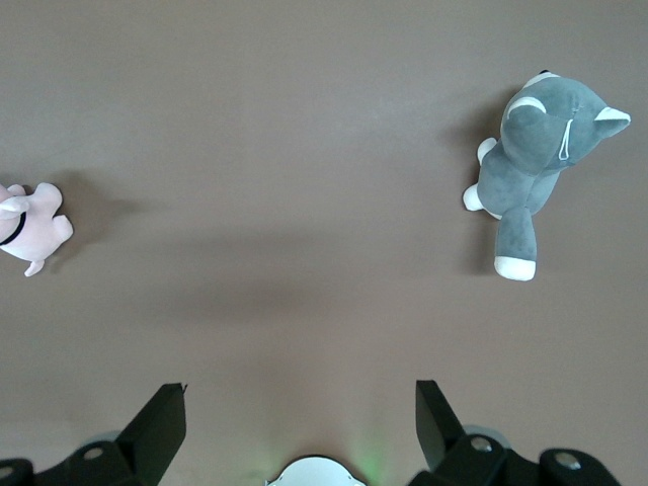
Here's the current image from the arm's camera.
The photo places the point at (318, 177) at a depth of 0.614 m.
The distance of the point at (88, 421) from the point at (225, 245) is about 0.426 m.
The distance between the lens and the point at (88, 421) is 0.709 m.
The distance between the lens and the point at (130, 257) is 0.646 m.
The photo places the point at (225, 245) at a depth of 0.638 m.
The z-distance from the camera to the point at (420, 254) is 0.635 m.
Going straight from the point at (420, 254) to the point at (130, 257) covers 0.478 m.
